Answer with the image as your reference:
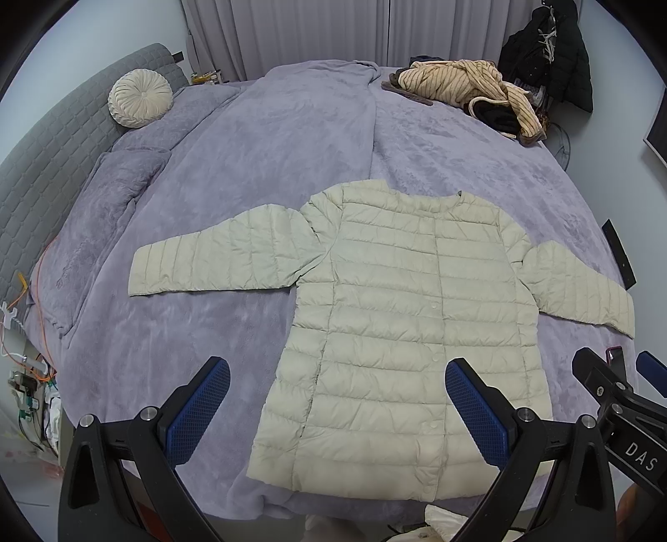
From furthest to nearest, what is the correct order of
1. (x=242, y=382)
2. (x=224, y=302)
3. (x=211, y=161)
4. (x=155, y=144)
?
(x=155, y=144)
(x=211, y=161)
(x=224, y=302)
(x=242, y=382)

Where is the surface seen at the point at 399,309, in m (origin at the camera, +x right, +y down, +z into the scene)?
(0.099, 0.039, 0.384)

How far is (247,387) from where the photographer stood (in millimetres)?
360

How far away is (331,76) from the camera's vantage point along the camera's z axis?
951mm

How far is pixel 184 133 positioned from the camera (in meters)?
0.81

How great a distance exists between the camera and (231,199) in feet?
1.85

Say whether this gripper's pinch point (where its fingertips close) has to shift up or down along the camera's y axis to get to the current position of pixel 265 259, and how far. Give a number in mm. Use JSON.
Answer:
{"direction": "up", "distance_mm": 79}

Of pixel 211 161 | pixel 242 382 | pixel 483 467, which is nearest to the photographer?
pixel 483 467

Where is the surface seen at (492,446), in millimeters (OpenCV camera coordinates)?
(57, 58, 66)

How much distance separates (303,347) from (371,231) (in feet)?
0.81

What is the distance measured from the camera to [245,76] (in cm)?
149.9

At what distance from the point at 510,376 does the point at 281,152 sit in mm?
734

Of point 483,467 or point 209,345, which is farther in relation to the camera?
point 209,345

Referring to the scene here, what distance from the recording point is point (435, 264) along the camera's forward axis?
16.81 inches

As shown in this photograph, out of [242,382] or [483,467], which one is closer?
[483,467]

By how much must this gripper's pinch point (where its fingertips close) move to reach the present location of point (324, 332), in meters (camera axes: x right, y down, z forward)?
(-0.014, 0.034, 0.232)

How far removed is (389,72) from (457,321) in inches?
56.00

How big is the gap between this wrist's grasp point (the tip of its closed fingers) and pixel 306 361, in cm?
21.8

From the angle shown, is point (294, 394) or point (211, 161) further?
point (211, 161)

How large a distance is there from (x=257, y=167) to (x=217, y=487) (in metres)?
0.71

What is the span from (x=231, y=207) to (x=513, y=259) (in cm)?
62.8

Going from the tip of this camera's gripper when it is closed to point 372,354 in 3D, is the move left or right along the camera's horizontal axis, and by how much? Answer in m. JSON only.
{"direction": "right", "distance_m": 0.052}

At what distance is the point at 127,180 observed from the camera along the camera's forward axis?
2.072 ft

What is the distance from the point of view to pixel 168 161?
2.352 ft

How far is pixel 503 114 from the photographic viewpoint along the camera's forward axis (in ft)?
2.21

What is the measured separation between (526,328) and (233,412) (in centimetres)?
50.6

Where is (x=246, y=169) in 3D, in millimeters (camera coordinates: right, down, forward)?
(-236, -307, 613)
